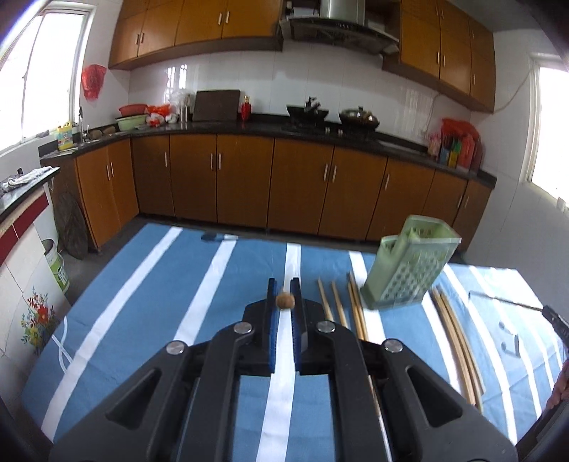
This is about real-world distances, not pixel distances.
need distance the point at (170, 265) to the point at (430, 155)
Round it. 221 centimetres
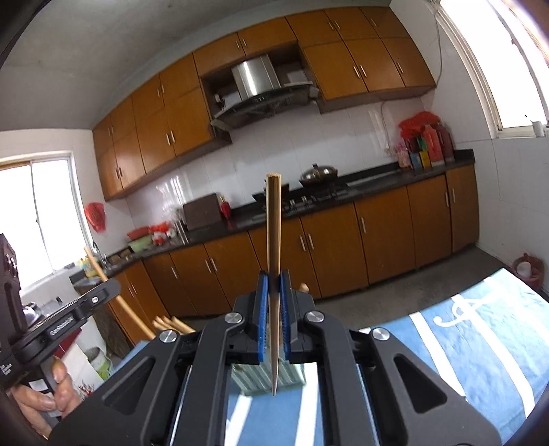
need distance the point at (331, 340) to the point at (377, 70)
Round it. 192 centimetres
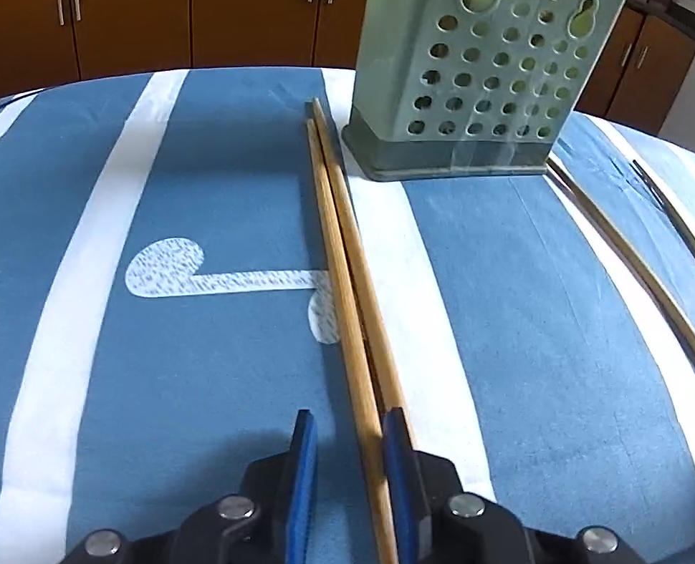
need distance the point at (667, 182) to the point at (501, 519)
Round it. 39 centimetres
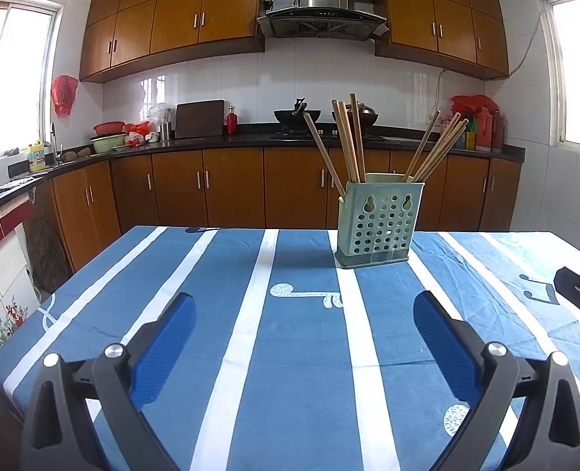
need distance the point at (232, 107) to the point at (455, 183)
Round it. 174 centimetres
